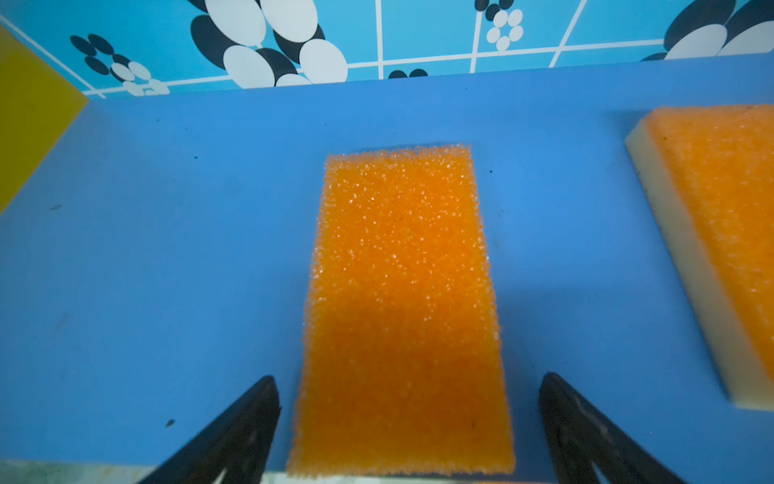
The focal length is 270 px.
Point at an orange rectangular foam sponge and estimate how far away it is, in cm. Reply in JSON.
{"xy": [401, 404], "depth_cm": 8.6}
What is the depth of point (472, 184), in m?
0.121
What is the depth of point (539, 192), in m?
0.141
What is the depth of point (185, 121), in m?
0.186
